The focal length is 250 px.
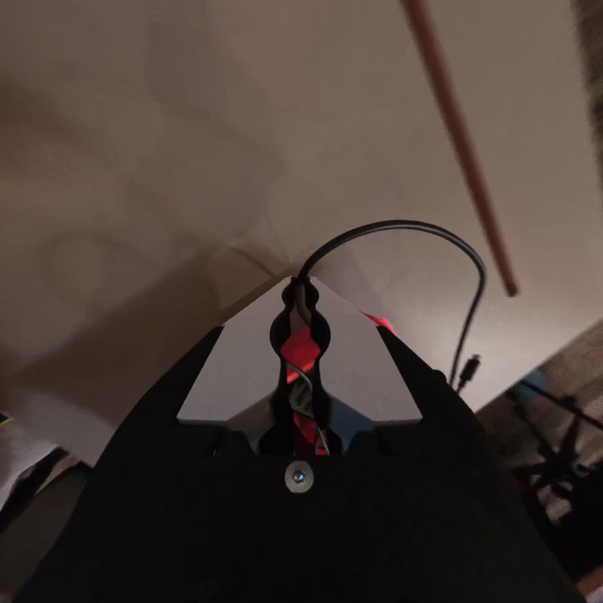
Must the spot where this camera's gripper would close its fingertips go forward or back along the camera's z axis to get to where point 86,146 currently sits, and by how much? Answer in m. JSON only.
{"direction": "forward", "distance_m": 0.074}

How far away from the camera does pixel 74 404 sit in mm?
289

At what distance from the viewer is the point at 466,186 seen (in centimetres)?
31.1

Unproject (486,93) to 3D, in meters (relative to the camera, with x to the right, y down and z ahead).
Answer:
(0.207, -0.233, 0.283)

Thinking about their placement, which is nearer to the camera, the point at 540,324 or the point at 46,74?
the point at 46,74

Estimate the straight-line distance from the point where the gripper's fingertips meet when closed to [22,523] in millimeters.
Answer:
506

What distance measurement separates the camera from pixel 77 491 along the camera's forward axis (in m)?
0.341

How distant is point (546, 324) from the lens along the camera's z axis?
1.326 feet

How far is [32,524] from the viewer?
0.333 metres

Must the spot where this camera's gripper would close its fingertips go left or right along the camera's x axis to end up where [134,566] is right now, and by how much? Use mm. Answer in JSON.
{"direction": "left", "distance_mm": 26}

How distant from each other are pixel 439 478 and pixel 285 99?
0.308 m

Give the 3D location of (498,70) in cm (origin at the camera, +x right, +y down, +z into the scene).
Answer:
(21.7, -25.5, 27.8)

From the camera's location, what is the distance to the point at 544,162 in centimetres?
32.2

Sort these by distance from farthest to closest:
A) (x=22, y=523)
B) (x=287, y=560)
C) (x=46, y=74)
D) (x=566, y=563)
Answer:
(x=566, y=563) > (x=22, y=523) > (x=46, y=74) > (x=287, y=560)

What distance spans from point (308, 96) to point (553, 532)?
1.920 meters

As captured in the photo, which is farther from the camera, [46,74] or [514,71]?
[514,71]

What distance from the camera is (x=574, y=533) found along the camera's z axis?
43.26 inches

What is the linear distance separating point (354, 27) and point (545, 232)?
35.3cm

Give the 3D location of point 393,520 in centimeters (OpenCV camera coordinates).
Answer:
(1.6, 3.8, 4.4)

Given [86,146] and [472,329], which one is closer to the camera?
[86,146]

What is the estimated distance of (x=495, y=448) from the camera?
5.167ft

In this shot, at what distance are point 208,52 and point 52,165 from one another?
172 millimetres

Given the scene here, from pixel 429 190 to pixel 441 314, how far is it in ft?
0.547

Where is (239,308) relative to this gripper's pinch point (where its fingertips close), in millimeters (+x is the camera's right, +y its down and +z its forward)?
(-73, 22, 146)

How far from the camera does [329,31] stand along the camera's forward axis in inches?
9.38

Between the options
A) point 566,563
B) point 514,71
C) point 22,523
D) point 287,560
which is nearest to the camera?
point 287,560

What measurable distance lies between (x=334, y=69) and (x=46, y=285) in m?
0.356
